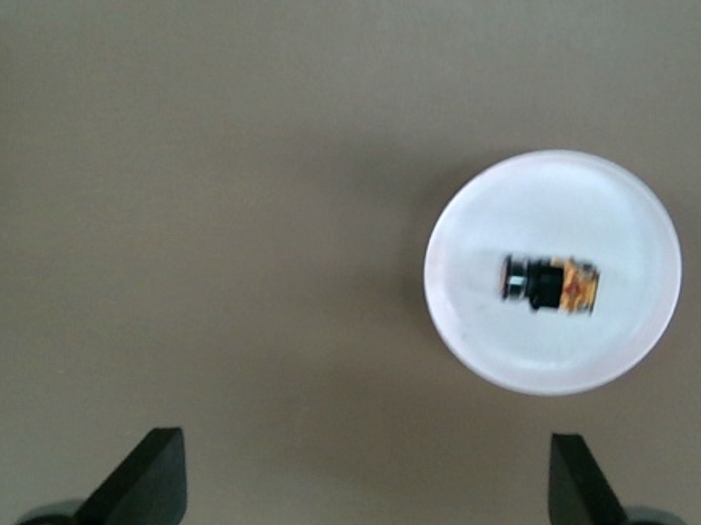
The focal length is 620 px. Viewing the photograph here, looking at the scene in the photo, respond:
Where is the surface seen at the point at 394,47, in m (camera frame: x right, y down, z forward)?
(0.032, -0.154, 0.436)

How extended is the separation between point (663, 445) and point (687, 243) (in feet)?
0.547

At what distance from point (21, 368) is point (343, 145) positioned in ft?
1.149

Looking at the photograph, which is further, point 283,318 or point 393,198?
point 283,318

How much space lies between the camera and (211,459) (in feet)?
1.854

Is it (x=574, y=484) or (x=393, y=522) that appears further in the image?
(x=393, y=522)

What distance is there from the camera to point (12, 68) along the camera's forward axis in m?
0.499

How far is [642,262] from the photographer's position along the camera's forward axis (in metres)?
0.437

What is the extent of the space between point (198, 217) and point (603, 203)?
309 millimetres

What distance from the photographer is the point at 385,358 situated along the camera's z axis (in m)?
0.506

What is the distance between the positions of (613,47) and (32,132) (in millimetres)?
446

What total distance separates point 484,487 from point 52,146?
0.446 m

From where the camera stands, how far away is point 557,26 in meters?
0.410

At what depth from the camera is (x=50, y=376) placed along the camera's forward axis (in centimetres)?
57.2

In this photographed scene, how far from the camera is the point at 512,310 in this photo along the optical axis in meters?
0.469

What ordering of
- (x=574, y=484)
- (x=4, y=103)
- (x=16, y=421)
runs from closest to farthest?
(x=574, y=484)
(x=4, y=103)
(x=16, y=421)

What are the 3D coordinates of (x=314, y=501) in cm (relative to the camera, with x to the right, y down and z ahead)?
(-3.0, 20.7, 55.7)

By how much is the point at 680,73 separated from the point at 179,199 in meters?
0.384

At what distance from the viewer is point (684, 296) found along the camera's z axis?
444 millimetres

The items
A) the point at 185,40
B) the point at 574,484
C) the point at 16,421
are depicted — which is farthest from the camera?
the point at 16,421

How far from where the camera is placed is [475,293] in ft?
1.537

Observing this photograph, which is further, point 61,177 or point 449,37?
point 61,177

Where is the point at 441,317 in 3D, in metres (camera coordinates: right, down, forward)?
(0.069, 0.041, 0.469)
